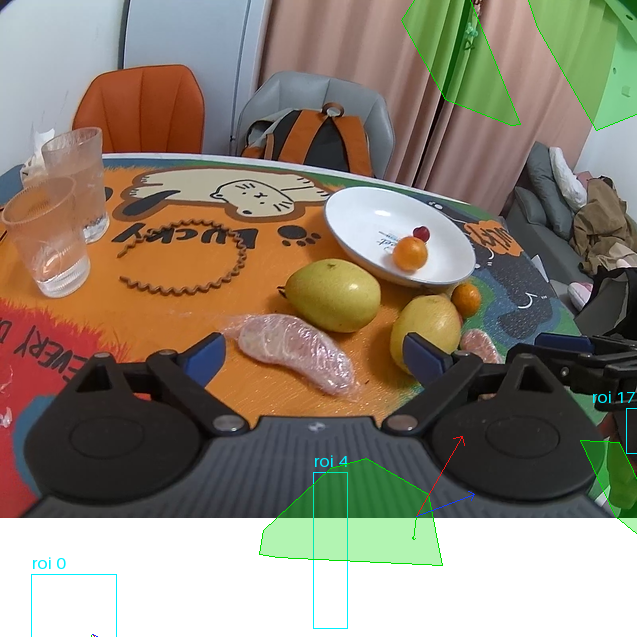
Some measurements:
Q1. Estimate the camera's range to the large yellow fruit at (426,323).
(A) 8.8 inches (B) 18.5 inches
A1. A

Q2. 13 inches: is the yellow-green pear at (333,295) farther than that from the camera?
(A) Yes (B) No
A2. B

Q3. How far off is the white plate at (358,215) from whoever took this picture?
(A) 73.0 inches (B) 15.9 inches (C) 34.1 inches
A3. B

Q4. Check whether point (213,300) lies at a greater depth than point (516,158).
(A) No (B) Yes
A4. A

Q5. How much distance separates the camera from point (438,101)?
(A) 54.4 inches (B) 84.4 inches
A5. A

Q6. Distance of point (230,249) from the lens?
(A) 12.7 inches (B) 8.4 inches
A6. A

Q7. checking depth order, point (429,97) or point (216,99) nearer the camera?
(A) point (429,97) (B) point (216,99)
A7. B

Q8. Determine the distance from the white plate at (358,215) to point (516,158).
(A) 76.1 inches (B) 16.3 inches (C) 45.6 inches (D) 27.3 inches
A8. A

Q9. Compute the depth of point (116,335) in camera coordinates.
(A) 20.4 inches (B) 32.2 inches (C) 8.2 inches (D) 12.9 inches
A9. C

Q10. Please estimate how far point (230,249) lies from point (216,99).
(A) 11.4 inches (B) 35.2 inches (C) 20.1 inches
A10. B

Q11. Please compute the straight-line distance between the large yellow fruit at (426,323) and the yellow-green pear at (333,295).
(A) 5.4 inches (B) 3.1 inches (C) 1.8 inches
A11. B

